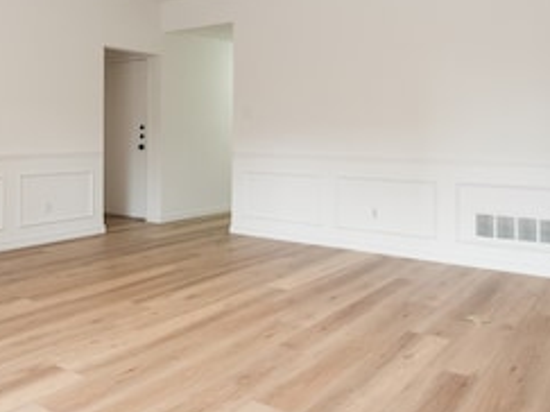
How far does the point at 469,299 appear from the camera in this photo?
13.6 feet

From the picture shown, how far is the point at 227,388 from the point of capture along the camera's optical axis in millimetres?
2590

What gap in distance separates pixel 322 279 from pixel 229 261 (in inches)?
34.8

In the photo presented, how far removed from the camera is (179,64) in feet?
22.8

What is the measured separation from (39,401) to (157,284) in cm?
183

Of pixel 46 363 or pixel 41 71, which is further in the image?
pixel 41 71

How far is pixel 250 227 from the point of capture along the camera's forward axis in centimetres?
632

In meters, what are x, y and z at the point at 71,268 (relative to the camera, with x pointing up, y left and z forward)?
(-0.49, 1.70, 4.55)

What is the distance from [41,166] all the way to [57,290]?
1957 millimetres

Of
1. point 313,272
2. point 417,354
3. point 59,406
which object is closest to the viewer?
point 59,406

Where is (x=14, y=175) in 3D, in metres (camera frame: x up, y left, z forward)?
(0.31, 2.53, 5.13)

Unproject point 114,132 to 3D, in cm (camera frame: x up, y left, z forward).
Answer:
(101, 220, 725)

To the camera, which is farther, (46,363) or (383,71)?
(383,71)

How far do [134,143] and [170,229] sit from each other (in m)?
1.37

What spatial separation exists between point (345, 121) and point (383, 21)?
102 centimetres

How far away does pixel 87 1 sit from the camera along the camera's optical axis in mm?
5612

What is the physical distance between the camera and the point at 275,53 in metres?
5.96

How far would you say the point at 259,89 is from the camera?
611cm

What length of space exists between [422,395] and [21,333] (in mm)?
2065

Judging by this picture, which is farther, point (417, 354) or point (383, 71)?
point (383, 71)

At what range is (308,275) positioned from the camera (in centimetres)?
462

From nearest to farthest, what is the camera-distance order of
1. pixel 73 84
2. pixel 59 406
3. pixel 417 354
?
1. pixel 59 406
2. pixel 417 354
3. pixel 73 84

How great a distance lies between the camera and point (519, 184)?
4.93 metres
